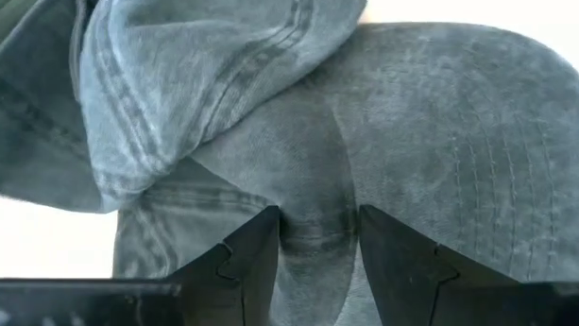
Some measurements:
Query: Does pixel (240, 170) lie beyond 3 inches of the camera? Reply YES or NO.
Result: YES
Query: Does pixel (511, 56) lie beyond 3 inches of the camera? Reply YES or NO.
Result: YES
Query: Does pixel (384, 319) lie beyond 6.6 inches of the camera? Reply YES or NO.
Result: NO
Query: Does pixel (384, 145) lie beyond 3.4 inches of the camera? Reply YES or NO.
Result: YES
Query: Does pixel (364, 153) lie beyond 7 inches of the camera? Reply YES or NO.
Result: NO
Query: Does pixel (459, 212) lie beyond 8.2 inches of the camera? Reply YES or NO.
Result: NO
